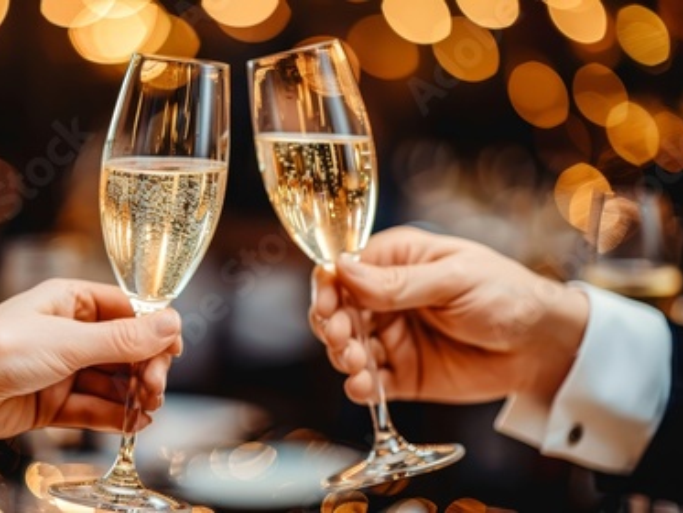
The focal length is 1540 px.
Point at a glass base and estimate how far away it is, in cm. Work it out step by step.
Pixel: (394, 466)
Opposite edges: (323, 484), (464, 449)
Size in pixels = sqrt((464 - 323)^2 + (484 - 449)^2) = 145 px
Physical size: about 7.1 cm
Depth = focal length * physical size / size in pixels = 1540 * 7.1 / 145 = 75.4 cm
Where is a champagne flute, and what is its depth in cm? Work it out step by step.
Pixel: (328, 206)
Opposite edges: (292, 52), (394, 477)
Size in pixels = sqrt((394 - 292)^2 + (477 - 52)^2) = 437 px
Physical size: about 21.7 cm
Depth = focal length * physical size / size in pixels = 1540 * 21.7 / 437 = 76.5 cm
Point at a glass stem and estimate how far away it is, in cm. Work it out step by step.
Pixel: (129, 433)
Opposite edges: (121, 486), (143, 312)
Size in pixels = sqrt((143 - 121)^2 + (486 - 312)^2) = 175 px
Physical size: about 8.0 cm
Depth = focal length * physical size / size in pixels = 1540 * 8.0 / 175 = 70.4 cm
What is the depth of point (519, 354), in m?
0.945
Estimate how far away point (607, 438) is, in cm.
91.1
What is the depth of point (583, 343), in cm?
93.4
